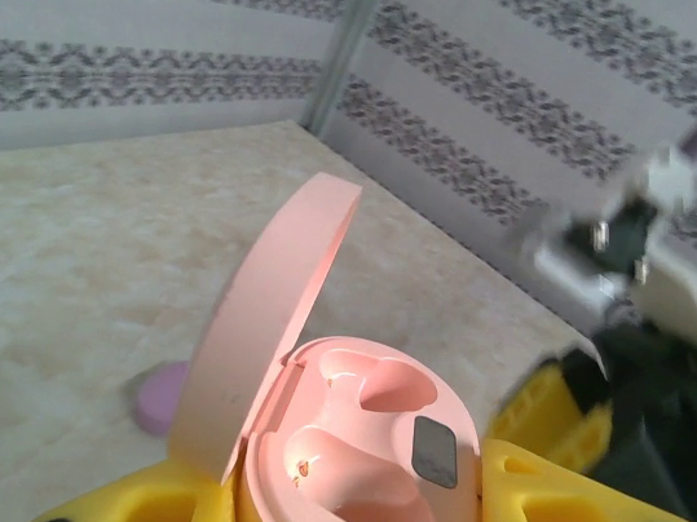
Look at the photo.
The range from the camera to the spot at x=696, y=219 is 26.8 inches.
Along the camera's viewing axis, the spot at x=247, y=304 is 2.7 inches out.
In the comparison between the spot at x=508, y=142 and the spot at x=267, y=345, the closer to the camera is the spot at x=267, y=345.
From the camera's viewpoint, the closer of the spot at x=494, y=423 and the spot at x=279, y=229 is the spot at x=279, y=229.
